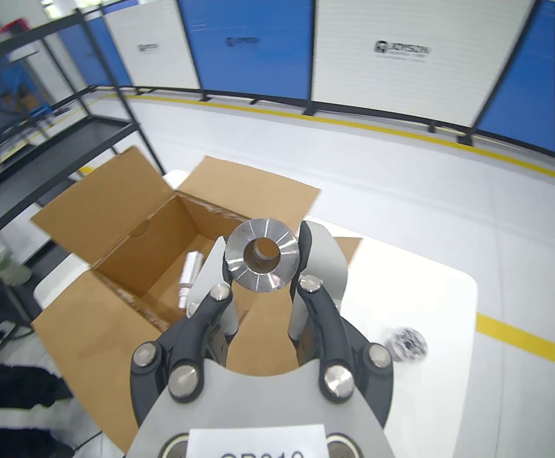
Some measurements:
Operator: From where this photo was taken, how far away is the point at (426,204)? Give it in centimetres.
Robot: 138.0 cm
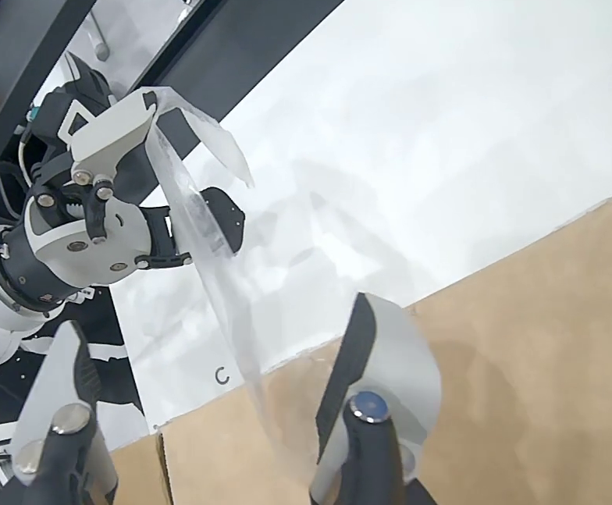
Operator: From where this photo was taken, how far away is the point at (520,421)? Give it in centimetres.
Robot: 13.0 cm
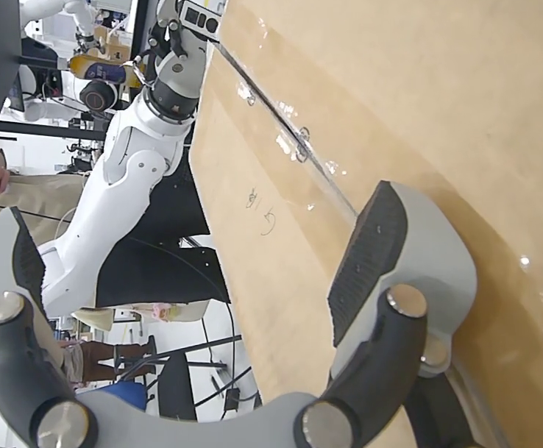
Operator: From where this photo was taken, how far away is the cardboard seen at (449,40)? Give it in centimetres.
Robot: 9.8 cm
